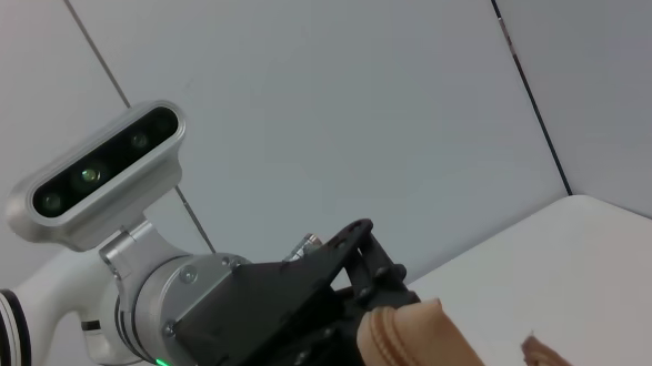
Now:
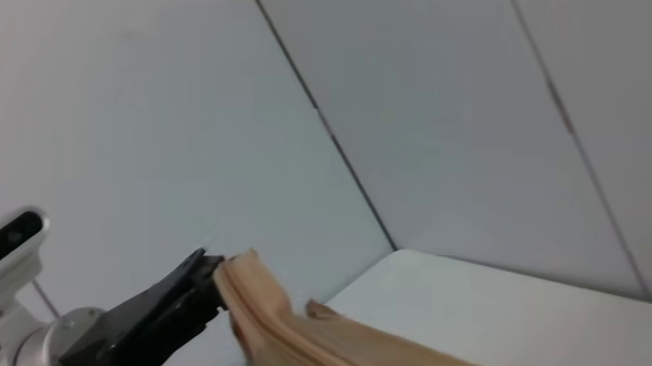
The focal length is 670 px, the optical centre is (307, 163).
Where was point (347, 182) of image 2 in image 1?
[524, 109]
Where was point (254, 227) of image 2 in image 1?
[409, 151]
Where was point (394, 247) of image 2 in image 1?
[569, 190]
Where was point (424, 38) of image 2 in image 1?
out of view
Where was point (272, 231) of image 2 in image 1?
[429, 156]
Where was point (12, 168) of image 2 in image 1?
[159, 60]
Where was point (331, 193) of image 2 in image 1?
[503, 120]
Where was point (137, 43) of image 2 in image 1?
out of view
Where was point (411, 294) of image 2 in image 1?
[591, 254]
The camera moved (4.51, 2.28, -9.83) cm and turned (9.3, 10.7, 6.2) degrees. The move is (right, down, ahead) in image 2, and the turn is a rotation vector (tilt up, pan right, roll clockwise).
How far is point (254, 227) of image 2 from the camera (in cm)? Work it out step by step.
Same point in image 1: (409, 151)
Lens distortion: small
Corrected for the turn = (409, 151) rotated by (-9.3, -10.7, -6.2) degrees = (287, 256)
Parallax in x = 287 - 254 = 33 px
Pixels from centre = 287 - 307 = -20 px
Depth = (focal length * move right - pixels from centre * move ahead) / parallax = (670 * 4.51 - (-20) * (-9.83)) / 33 = (3021.7 - 196.6) / 33 = 2825.1 / 33 = 85.6 cm
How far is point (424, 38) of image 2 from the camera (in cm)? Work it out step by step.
Same point in image 1: out of view, so can't triangulate
Estimated depth ~ 63.2 cm
